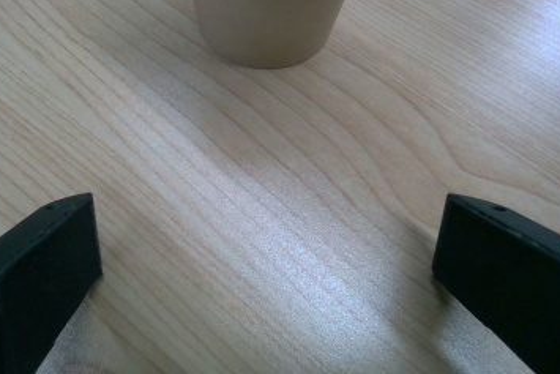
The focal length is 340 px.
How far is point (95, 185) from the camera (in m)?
0.108
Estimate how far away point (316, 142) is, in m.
0.114
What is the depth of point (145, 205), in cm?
10.5
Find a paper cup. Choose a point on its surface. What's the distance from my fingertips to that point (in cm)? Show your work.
Where the fingertips would meet: at (261, 204), depth ≈ 11.2 cm
Paper cup: at (267, 26), depth ≈ 10.8 cm
Forward = object depth - fingertip depth = 10.8 - 11.2 = -0.4 cm
Right of the fingertips ≈ 0.2 cm
Down from the fingertips ≈ -5.7 cm
Total distance = sqrt(forward^2 + right^2 + down^2) = sqrt((-0.4)^2 + 0.2^2 + (-5.7)^2) = 5.7 cm
